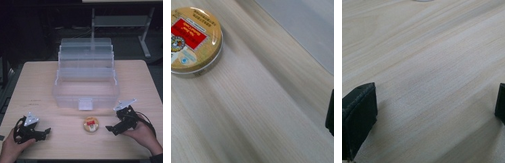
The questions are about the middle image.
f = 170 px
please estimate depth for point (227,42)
17.8 cm
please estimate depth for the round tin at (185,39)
15.0 cm
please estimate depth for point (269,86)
16.5 cm
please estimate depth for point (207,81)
16.1 cm
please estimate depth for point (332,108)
9.3 cm
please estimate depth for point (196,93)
15.6 cm
